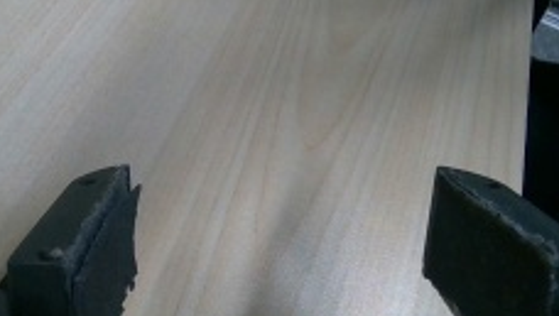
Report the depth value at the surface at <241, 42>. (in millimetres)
172 mm
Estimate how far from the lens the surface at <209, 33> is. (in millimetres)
170 mm
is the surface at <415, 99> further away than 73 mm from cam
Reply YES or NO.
YES
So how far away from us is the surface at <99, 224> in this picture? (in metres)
0.078 m
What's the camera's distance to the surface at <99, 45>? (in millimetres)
156 mm
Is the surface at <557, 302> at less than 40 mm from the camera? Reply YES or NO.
NO
